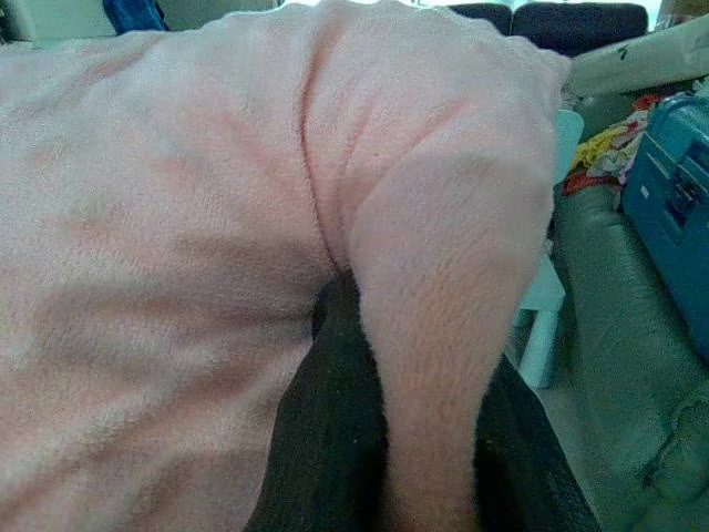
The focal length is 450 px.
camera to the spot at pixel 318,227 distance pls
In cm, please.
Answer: The spot at pixel 318,227 sits about 9.8 centimeters away.
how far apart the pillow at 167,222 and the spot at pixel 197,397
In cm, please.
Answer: My estimate is 3.5 centimeters.
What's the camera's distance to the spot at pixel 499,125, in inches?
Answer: Its depth is about 3.3 inches.
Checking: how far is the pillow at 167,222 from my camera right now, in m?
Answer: Somewhere near 0.092 meters.
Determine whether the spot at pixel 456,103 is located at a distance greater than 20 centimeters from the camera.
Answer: no
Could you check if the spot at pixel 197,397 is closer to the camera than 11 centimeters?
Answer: yes
